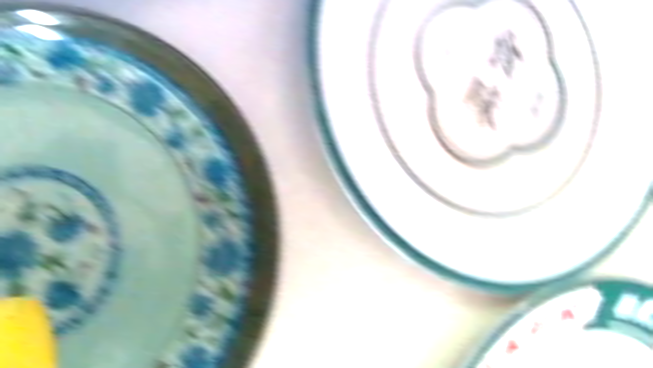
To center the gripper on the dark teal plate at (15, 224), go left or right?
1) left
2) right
1
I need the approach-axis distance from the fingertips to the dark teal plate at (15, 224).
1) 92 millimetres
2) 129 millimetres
1
